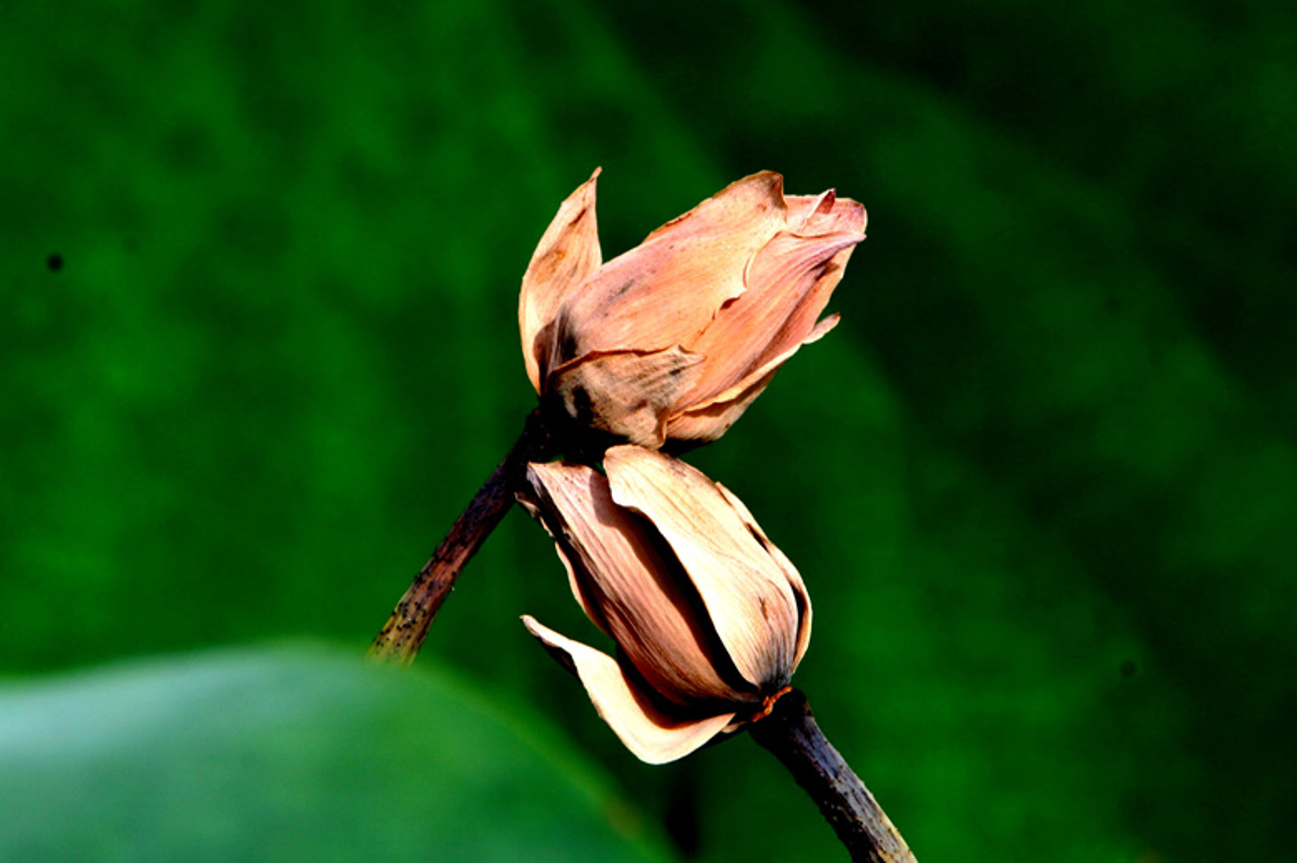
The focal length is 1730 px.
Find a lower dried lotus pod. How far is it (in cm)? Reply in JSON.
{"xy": [670, 599], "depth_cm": 41.8}
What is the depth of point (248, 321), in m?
0.525
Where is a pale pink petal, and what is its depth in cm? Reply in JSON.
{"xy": [714, 559], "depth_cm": 41.7}
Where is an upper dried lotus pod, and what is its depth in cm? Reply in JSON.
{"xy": [682, 308], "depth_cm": 42.8}
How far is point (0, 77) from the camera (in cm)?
50.3
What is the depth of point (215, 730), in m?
0.300
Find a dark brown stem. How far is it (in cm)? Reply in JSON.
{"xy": [459, 551], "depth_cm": 43.6}
